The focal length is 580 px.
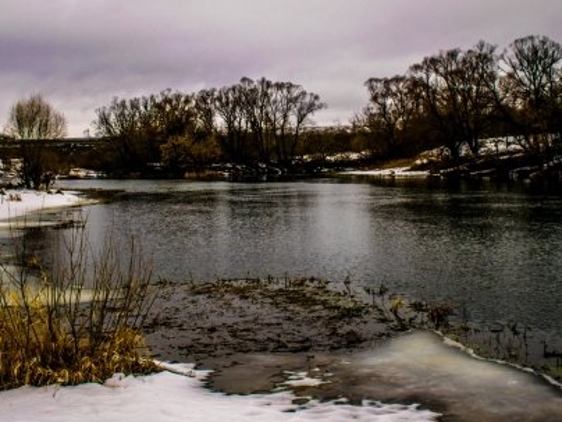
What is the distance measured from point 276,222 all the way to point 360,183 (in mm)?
29576

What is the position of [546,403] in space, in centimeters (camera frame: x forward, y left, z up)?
(662, -288, -207)

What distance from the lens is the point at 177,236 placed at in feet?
68.2

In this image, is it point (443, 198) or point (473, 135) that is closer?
point (443, 198)

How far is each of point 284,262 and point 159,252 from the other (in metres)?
4.06

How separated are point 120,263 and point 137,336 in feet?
27.3

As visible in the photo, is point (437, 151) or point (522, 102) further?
point (437, 151)

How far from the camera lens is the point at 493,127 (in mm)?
68663

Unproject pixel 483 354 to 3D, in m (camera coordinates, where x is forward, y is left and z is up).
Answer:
(8.40, -2.82, -1.98)

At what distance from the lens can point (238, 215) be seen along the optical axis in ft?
89.4

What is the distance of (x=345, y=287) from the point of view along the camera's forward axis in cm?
1280

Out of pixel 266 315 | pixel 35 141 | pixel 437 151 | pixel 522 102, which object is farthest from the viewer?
pixel 437 151

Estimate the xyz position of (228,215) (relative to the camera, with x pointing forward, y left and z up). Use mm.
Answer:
(27290, 2497, -154)

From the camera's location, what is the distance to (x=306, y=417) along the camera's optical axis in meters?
6.15

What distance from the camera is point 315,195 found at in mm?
38183

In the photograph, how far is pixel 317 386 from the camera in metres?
7.19

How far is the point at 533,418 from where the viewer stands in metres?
6.22

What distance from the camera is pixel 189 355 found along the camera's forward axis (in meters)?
8.42

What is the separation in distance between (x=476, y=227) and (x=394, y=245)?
4.64m

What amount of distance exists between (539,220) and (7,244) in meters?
19.1

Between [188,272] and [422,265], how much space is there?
5.89 metres

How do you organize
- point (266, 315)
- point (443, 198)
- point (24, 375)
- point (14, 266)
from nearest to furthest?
point (24, 375) < point (266, 315) < point (14, 266) < point (443, 198)

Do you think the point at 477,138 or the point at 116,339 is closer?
the point at 116,339
